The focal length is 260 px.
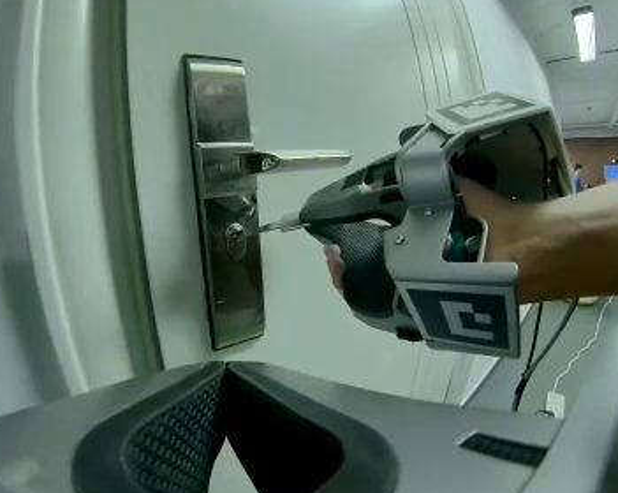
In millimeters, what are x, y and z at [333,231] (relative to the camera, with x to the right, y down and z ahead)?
(20, -12, 225)

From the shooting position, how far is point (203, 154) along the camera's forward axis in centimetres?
23.5

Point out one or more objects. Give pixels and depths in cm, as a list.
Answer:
- handle (293,161): 23.6 cm
- keyhole (233,236): 27.0 cm
- thin metal key (282,224): 25.4 cm

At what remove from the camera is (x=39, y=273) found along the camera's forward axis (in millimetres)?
163

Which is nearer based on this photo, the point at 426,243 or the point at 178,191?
the point at 426,243

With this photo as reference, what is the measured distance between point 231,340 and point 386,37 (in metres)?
0.570

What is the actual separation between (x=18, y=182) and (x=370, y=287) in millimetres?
315

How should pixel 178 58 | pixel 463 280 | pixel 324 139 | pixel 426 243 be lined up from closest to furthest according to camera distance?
pixel 463 280 < pixel 426 243 < pixel 178 58 < pixel 324 139

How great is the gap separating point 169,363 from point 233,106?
29.1cm

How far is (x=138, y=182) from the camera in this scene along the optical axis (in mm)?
204

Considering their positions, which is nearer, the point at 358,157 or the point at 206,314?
the point at 206,314

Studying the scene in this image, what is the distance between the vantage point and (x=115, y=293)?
21.1 cm

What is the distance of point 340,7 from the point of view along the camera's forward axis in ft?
1.158

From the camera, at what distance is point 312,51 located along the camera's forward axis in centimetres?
32.1

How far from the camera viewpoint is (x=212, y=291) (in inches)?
10.43

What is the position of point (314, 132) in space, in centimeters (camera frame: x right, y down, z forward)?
(1.2, -14.5, 33.4)

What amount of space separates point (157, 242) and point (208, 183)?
0.077m

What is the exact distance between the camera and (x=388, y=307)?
0.176m
